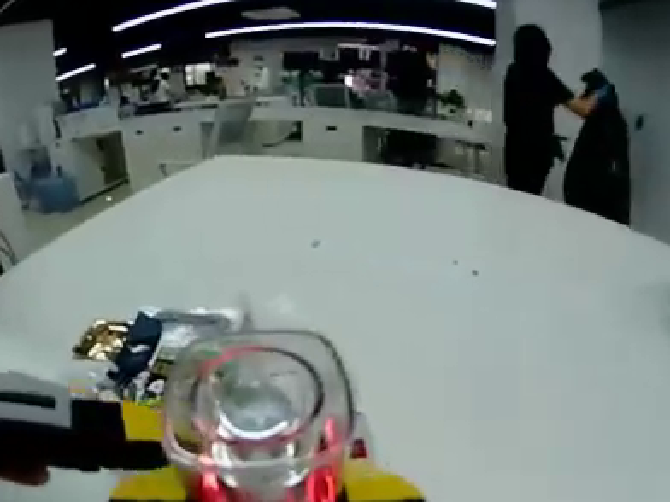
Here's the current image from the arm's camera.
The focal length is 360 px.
Question: From the camera, how far is the table at (x=496, y=311)? No need to be exact.
Answer: 39 centimeters from the camera.

Question: Tell me how far it is between the table at (x=496, y=311) and the surface at (x=250, y=64). No need to be exact.
Answer: Approximately 562 centimeters.

Question: Need depth of the surface at (x=250, y=64) from the camera. No need to be exact.
Answer: I'd say 493 centimeters.

